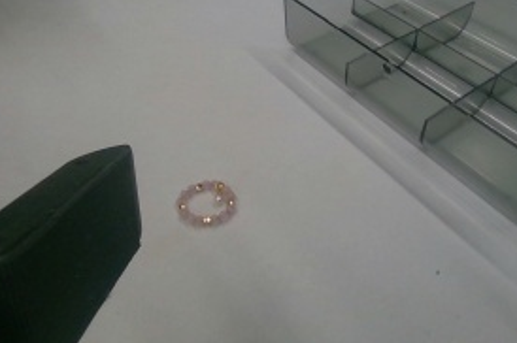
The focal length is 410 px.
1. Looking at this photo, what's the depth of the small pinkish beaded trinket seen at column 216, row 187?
0.206 meters
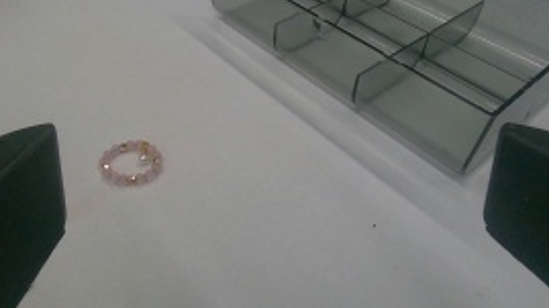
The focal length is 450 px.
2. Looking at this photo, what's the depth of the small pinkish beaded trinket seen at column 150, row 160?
0.207 meters
